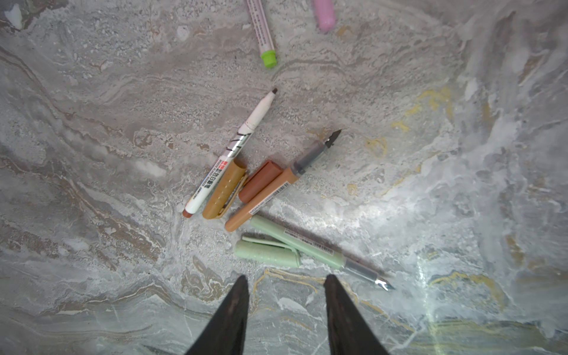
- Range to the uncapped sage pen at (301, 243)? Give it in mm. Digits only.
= 161
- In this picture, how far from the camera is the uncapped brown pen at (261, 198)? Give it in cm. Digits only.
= 15.7
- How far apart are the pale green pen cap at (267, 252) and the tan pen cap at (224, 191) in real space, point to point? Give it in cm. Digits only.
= 6.0
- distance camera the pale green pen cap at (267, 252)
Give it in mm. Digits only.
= 169
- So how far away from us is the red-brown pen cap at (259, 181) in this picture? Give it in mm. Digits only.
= 156
